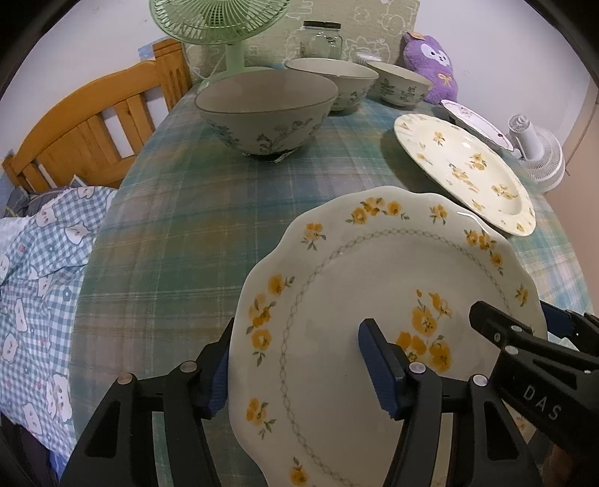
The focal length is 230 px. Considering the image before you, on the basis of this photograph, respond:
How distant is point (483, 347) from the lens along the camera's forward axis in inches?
4.59

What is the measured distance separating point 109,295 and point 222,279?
10.0cm

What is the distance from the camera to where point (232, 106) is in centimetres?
18.1

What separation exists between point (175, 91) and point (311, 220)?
0.57 metres

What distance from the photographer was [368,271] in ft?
0.45

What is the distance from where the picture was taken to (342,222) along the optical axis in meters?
0.14

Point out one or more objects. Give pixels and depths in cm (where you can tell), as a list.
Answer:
- glass jar [321, 38]
- plaid-covered table [168, 244]: 15.8 cm
- large cream flowered plate [464, 168]: 22.4 cm
- green desk fan [217, 22]
- purple plush toy [430, 63]

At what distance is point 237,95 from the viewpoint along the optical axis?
182mm

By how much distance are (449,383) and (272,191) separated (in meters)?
0.18

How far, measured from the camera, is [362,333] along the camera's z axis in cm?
11.5

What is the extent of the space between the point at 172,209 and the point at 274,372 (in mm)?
159

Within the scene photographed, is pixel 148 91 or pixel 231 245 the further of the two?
pixel 148 91

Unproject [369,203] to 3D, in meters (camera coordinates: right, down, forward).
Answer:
(0.044, -0.037, 0.141)

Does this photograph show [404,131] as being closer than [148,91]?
Yes

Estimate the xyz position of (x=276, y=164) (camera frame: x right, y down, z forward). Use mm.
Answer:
(-24, -93, 207)

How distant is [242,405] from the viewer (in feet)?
0.26

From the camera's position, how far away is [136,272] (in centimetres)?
14.4
